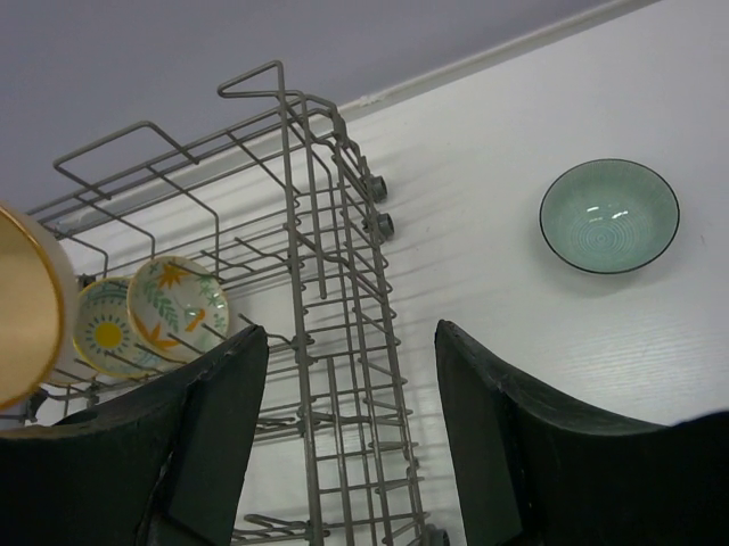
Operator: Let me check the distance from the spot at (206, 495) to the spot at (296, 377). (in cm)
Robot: 41.6
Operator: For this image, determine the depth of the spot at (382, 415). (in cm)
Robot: 45.1
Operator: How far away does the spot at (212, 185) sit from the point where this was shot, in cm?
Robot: 65.6
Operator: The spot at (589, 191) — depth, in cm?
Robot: 42.4
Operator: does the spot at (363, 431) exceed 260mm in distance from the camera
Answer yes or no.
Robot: Yes
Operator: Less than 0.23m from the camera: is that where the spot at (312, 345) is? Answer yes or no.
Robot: No
